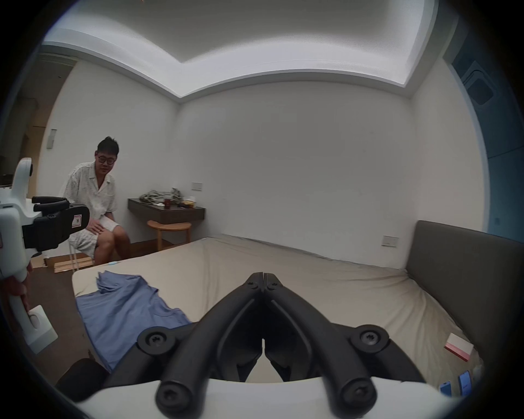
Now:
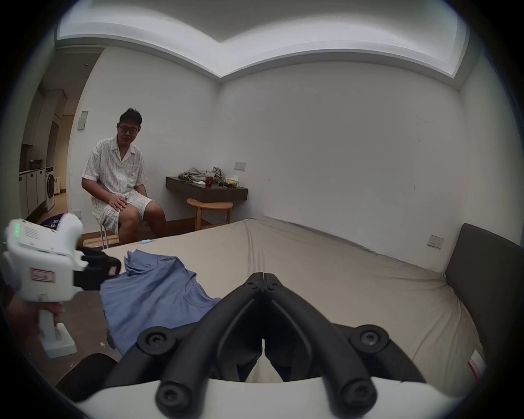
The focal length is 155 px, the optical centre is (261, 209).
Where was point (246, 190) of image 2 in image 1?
[204, 209]
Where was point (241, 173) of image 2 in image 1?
[198, 193]
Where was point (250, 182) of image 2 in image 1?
[206, 202]
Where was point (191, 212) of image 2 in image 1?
[153, 234]
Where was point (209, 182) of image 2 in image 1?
[167, 204]
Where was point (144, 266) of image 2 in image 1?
[113, 284]
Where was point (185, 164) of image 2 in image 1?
[144, 186]
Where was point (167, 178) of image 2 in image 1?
[129, 200]
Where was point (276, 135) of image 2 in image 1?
[229, 156]
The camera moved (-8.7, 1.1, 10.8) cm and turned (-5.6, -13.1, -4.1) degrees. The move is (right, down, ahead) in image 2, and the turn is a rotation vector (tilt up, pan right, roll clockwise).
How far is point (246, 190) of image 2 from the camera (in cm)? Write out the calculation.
In image 1: (204, 209)
Lens distortion: small
Without the rotation = (204, 209) rotated by (5.6, 13.1, 4.1) degrees = (242, 192)
Disparity in x = 242 - 246 = -4 px, too small to triangulate
Depth ≈ 176.9 cm
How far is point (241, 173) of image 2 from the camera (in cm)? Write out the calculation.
In image 1: (198, 193)
Lens distortion: small
Without the rotation = (198, 193) rotated by (5.6, 13.1, 4.1) degrees = (237, 176)
Disparity in x = 237 - 241 = -4 px, too small to triangulate
Depth ≈ 182.3 cm
